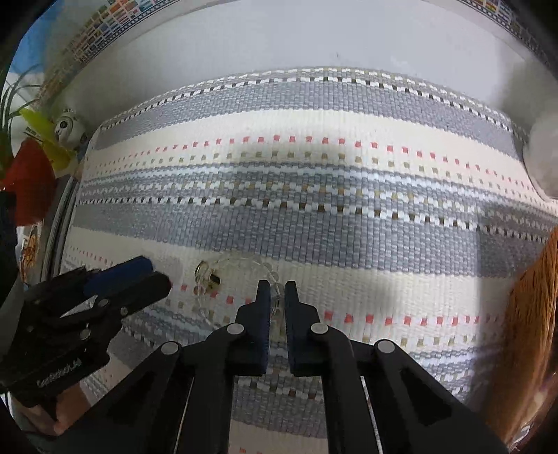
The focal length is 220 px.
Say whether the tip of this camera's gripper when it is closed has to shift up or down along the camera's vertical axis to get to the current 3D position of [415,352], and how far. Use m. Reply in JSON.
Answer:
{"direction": "down", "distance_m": 0.040}

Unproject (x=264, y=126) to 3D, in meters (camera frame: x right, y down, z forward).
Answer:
(-0.011, -0.087, 0.162)

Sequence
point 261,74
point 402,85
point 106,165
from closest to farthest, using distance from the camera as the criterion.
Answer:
point 402,85 → point 261,74 → point 106,165

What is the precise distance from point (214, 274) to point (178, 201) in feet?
0.240

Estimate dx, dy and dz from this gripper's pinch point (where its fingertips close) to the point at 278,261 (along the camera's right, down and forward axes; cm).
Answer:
(-0.1, -1.8, 0.7)

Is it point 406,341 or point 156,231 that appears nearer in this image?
point 406,341

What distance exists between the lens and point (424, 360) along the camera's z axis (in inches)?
3.79

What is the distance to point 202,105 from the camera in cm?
18.2

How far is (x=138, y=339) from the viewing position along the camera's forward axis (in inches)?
5.52

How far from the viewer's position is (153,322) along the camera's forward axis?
14.2cm

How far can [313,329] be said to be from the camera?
79mm

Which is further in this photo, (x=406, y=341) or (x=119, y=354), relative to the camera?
(x=119, y=354)

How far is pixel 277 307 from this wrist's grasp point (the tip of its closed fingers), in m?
0.010

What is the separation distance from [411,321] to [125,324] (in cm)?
22.8

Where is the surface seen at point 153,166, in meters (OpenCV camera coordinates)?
(-0.126, -0.067, 0.183)

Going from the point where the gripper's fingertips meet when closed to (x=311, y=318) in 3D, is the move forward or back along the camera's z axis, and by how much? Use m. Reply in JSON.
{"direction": "back", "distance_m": 0.040}

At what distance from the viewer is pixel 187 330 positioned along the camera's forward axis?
0.135 metres

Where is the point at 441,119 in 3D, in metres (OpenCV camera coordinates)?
(0.147, -0.102, 0.130)

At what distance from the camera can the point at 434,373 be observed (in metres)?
0.091

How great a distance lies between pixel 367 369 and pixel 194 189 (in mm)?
169

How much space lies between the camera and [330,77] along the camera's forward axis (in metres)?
0.155

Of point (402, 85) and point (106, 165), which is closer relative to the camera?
point (402, 85)

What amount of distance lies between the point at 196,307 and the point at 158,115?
21.6 centimetres

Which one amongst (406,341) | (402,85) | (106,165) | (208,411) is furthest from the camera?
(106,165)

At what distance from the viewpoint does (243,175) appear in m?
0.159

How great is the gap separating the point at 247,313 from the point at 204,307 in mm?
62

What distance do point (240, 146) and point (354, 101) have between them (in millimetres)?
104
